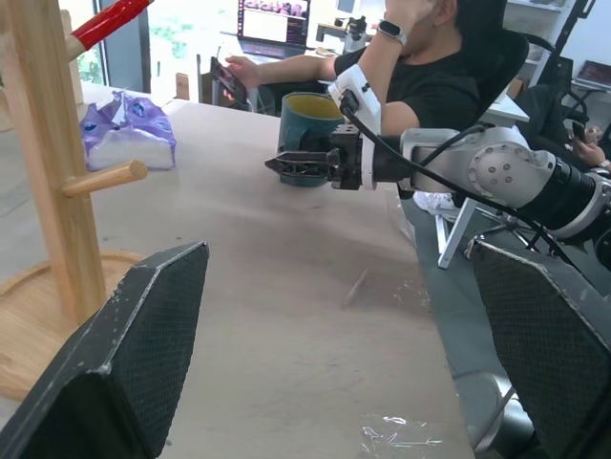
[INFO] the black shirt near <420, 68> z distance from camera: 0.86 m
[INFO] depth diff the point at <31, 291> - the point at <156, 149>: -0.18 m
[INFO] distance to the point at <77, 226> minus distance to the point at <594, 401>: 0.15 m
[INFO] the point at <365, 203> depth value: 0.48 m
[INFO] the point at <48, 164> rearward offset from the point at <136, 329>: 0.12 m
